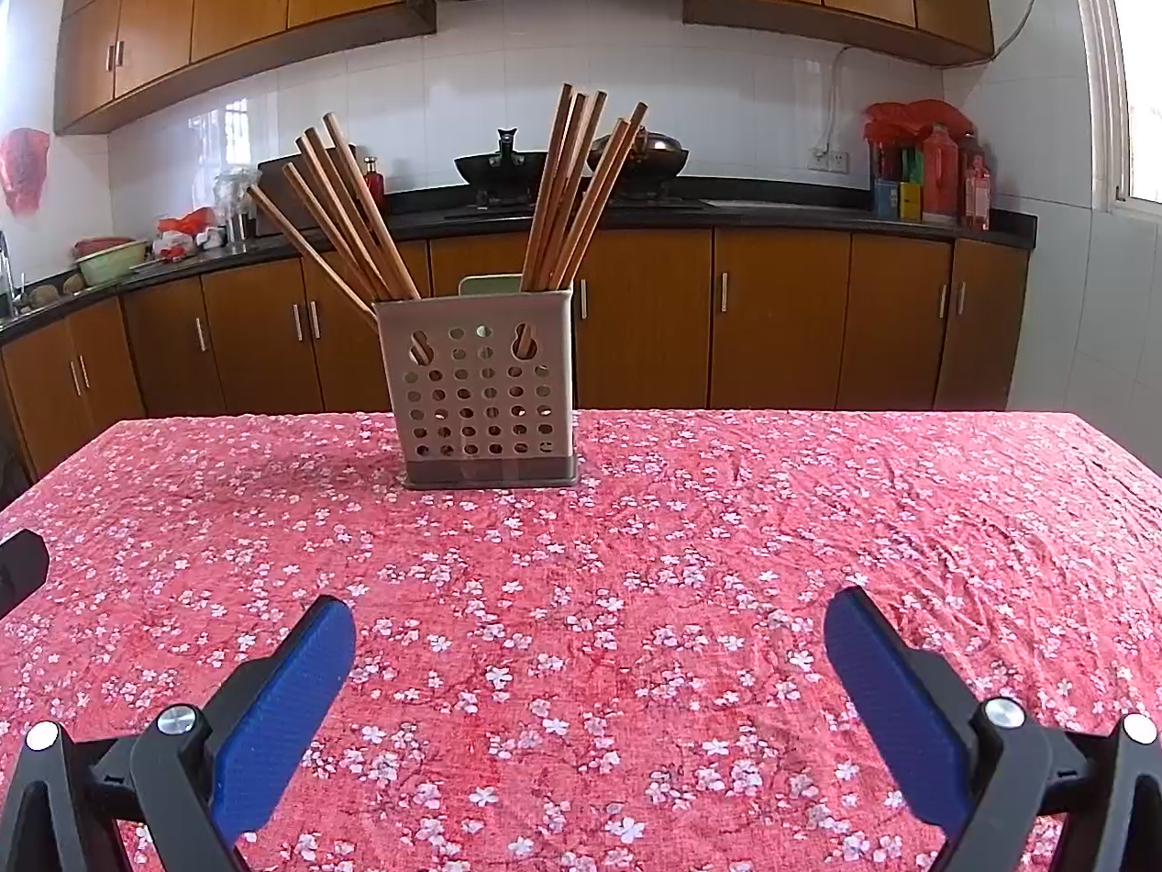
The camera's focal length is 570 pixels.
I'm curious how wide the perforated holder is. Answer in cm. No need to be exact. 13cm
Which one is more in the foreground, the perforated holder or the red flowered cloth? the red flowered cloth
